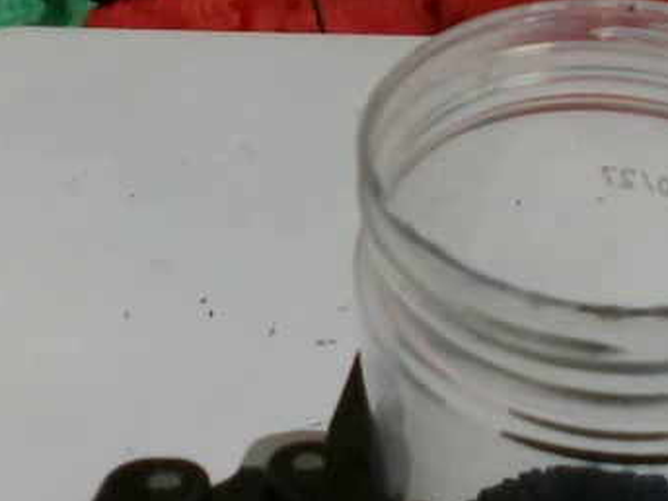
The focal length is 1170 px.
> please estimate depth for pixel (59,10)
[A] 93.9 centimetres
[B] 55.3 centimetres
[A]
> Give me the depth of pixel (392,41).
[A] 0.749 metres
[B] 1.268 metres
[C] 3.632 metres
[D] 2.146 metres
[A]
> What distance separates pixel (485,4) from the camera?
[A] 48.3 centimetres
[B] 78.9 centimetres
[B]
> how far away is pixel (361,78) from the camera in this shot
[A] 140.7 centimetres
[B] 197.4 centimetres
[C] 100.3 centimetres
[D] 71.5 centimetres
[D]
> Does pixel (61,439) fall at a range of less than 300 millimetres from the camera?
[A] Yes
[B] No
[B]
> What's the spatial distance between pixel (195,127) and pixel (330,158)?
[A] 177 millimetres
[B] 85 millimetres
[B]
